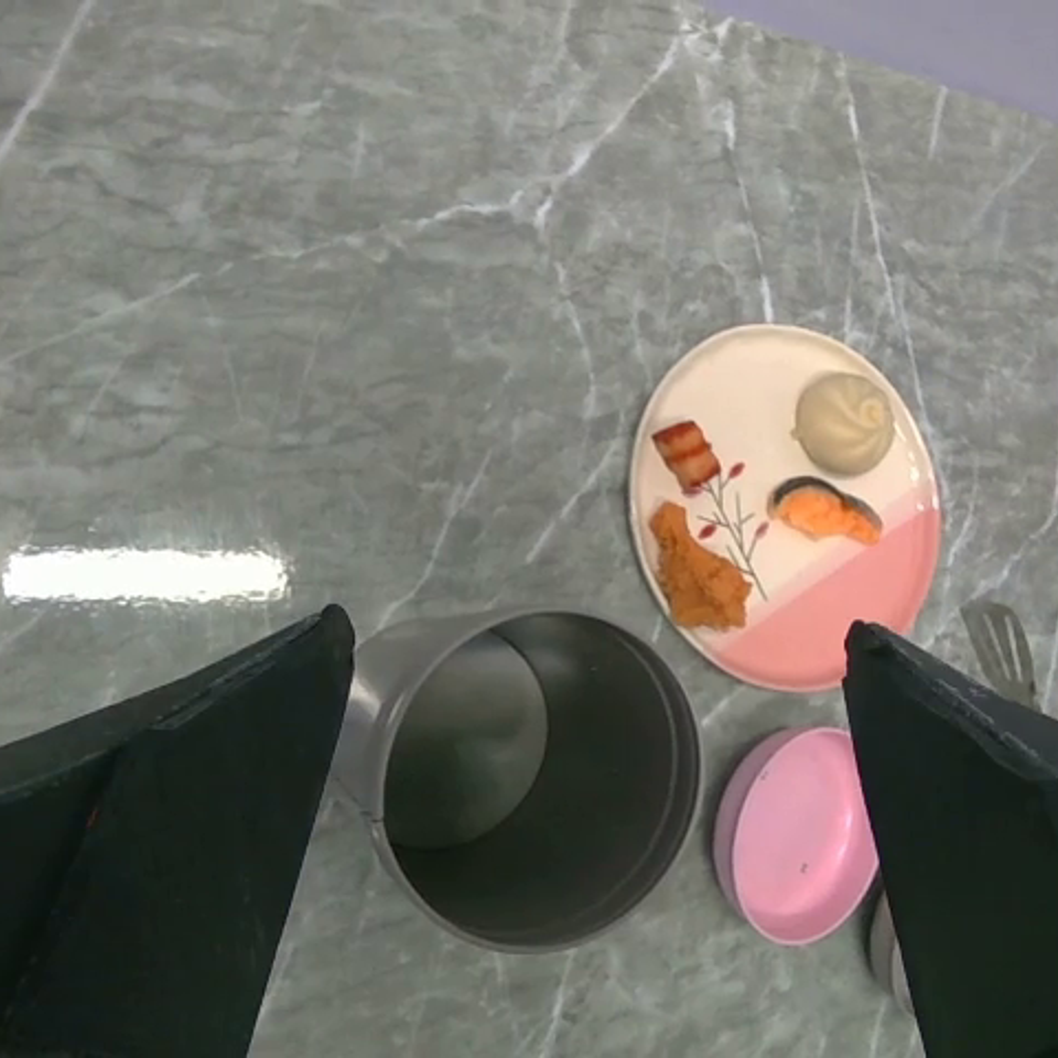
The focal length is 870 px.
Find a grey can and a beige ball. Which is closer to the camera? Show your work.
Grey can: pixel (523, 770), depth ≈ 41.1 cm
Beige ball: pixel (847, 419), depth ≈ 48.1 cm
Depths: 41.1 < 48.1
Closer to the camera: grey can
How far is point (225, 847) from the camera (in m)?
0.105
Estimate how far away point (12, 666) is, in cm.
33.4
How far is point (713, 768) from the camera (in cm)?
46.1
